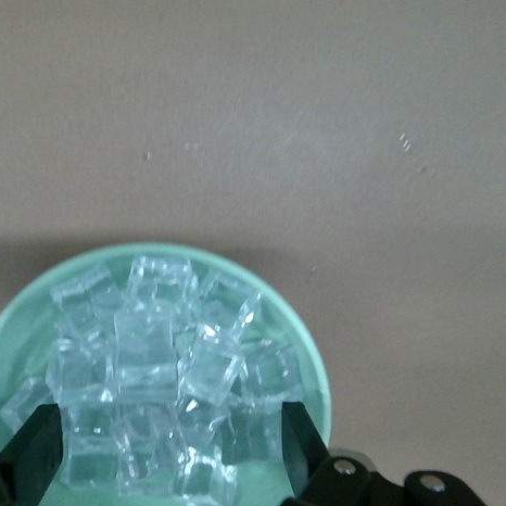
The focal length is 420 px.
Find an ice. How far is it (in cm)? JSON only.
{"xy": [34, 393], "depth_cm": 16.8}
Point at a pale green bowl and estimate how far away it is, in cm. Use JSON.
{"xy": [16, 342], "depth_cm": 15.9}
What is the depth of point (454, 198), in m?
0.199
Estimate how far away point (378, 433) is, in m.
0.214
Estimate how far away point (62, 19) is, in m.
0.185
